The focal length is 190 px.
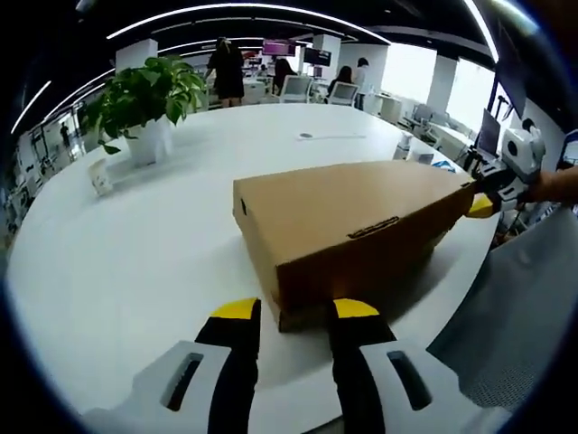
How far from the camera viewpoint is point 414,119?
11.908 ft

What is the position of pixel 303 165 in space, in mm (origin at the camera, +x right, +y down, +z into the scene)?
(18, -114, 432)

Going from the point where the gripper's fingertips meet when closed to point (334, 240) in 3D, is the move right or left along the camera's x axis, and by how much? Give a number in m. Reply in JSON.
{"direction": "right", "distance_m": 0.022}

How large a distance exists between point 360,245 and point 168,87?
0.53 meters

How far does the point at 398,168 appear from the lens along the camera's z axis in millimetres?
209

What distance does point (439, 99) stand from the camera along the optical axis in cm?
314.3

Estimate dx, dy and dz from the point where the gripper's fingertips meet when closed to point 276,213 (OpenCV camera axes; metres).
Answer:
(-0.010, -0.052, 0.001)

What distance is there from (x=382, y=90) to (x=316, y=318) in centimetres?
607.2

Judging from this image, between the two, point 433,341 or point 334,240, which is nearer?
point 334,240

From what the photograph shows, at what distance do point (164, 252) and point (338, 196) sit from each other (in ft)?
0.82

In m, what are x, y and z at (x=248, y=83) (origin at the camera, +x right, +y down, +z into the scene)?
(-0.756, -2.110, 2.469)

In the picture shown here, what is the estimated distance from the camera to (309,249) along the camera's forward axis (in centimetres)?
9.2

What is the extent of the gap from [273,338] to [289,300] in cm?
11.1

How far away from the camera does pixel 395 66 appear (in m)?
3.71

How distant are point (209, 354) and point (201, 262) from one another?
20.0 cm

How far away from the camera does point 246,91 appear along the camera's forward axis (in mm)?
2518

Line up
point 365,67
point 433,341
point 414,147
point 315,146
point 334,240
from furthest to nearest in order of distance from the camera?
point 365,67 → point 414,147 → point 315,146 → point 433,341 → point 334,240

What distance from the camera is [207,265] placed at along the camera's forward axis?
0.23 metres

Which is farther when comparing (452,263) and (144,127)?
(144,127)

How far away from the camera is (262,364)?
0.484ft

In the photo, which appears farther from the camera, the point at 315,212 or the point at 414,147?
the point at 414,147

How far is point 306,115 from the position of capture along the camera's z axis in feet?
2.66

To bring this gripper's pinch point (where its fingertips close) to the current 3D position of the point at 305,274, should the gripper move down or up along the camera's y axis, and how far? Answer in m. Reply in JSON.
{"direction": "up", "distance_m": 0.021}

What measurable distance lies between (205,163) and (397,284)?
46.5cm

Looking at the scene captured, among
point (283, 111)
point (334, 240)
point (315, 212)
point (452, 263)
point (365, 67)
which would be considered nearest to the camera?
point (334, 240)

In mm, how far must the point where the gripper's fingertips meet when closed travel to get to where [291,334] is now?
92

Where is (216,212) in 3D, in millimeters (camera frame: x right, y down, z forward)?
(-132, -4, 298)
